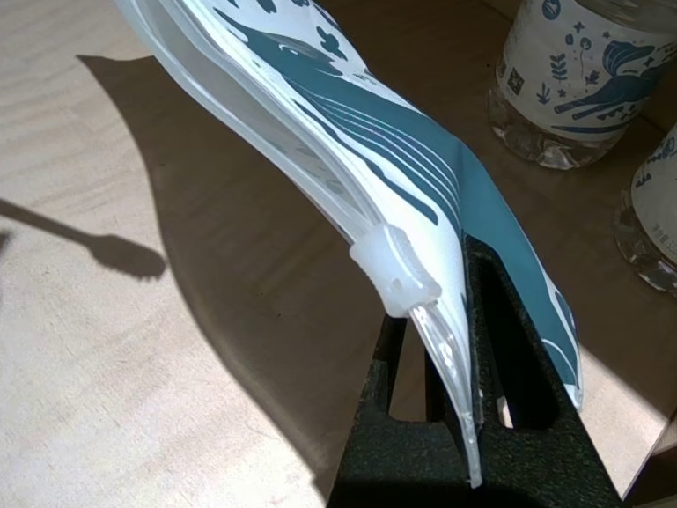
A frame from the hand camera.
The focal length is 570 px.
point <333, 335>/point <110, 69> closer to camera ... point <333, 335>
further back: point <99, 404> or point <131, 155> ... point <131, 155>
camera-to-point <2, 366> distance ... 7.6 inches
